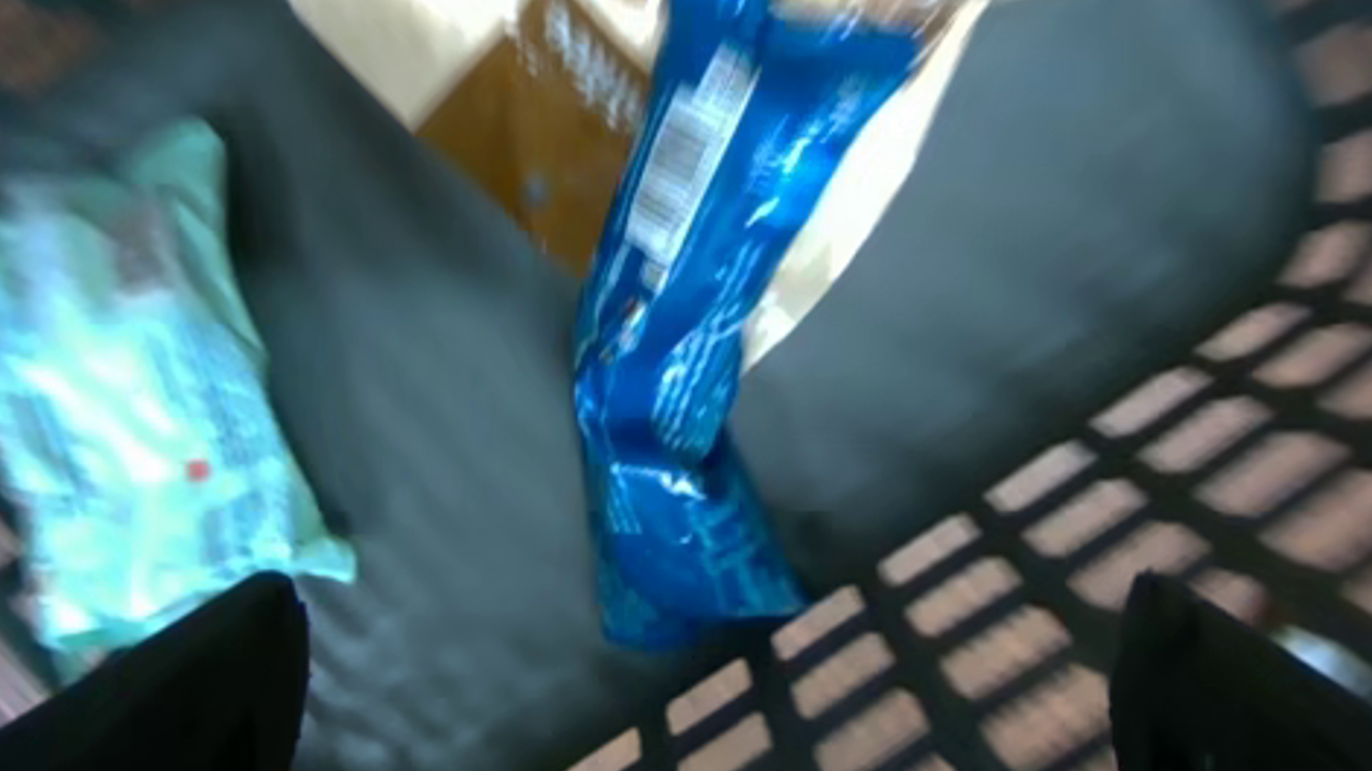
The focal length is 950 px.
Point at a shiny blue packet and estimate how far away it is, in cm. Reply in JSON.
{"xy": [772, 86], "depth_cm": 21.1}
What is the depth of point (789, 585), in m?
0.26
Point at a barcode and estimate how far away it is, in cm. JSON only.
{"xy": [707, 109], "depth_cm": 21.2}
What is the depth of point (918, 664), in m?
0.23
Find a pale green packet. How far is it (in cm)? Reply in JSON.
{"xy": [71, 299], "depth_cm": 23.0}
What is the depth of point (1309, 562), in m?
0.19
